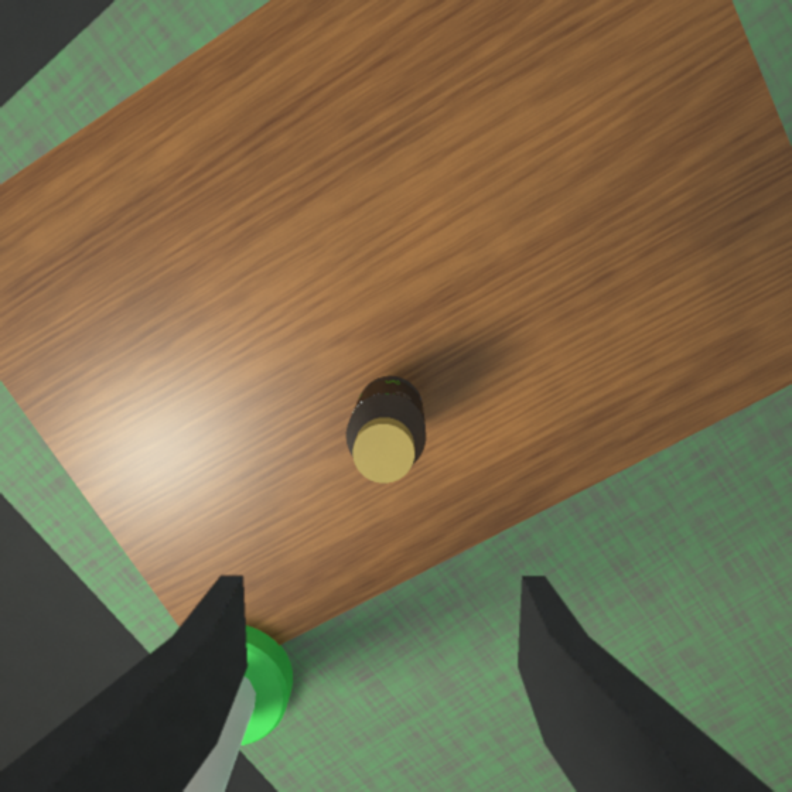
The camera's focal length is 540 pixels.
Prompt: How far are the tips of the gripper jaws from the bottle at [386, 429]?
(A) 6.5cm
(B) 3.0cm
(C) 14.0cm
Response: C

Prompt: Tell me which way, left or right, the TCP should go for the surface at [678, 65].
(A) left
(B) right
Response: B

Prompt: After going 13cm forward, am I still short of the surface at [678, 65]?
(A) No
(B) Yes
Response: B

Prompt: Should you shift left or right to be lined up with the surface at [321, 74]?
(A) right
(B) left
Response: B

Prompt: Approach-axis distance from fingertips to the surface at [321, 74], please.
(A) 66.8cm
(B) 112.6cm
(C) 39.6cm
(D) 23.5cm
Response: D

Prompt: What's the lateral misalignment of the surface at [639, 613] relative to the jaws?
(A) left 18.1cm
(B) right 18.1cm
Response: B

